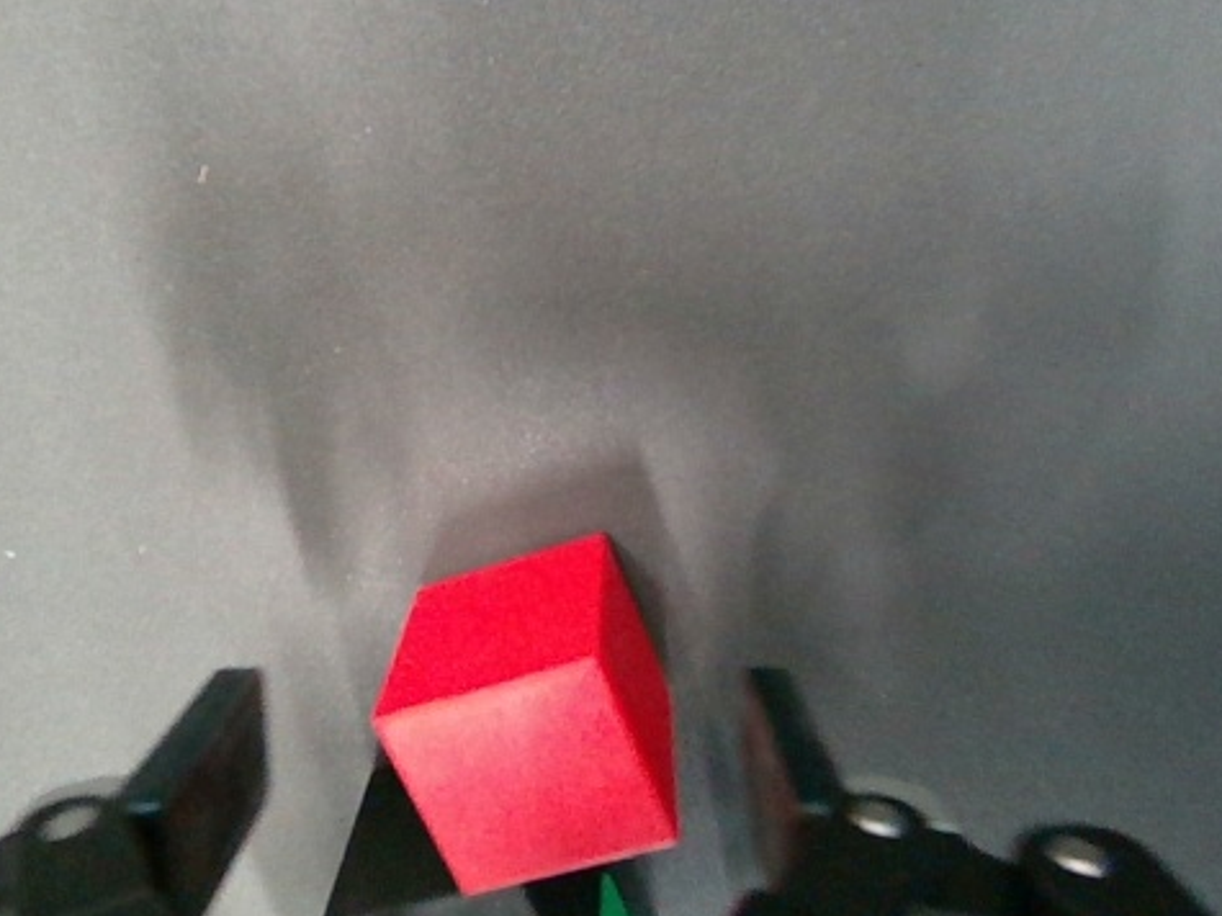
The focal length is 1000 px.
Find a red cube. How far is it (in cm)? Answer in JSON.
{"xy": [526, 701], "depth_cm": 13.8}
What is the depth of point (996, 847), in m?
0.183
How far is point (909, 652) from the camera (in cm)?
17.2
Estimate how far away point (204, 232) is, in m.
0.155
